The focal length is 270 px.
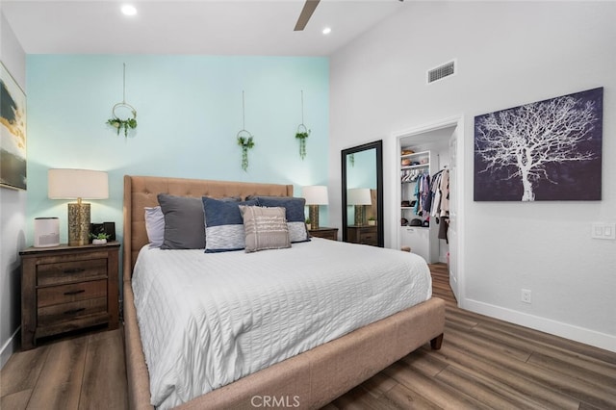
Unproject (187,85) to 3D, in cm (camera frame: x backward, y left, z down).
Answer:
(-324, 143, -142)

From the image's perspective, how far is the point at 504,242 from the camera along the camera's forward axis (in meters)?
2.58

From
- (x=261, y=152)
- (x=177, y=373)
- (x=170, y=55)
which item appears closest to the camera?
(x=177, y=373)

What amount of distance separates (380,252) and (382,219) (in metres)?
1.75

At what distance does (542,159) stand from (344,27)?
2.79 metres

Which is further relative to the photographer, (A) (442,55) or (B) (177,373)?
(A) (442,55)

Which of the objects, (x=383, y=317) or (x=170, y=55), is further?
(x=170, y=55)

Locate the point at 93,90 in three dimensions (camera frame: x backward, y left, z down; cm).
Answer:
(-276, 216, -115)

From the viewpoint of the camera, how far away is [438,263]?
5.11 metres

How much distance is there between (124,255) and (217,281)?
1.97m

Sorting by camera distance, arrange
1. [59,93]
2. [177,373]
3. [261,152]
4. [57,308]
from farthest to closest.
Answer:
[261,152], [59,93], [57,308], [177,373]

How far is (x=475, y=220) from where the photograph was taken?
9.12ft

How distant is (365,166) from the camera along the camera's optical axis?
396cm

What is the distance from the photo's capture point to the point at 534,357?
1.93 metres

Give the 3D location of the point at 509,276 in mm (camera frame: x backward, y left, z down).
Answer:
(-2553, -1882, 669)

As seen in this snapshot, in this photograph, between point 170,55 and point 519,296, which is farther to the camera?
point 170,55

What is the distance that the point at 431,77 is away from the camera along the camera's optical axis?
312 centimetres

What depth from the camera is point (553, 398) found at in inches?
59.6

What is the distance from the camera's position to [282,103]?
13.0ft

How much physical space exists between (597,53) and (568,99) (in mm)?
348

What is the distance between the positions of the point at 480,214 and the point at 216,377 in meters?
2.75

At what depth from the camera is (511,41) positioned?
8.18 ft

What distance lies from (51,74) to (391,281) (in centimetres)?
351
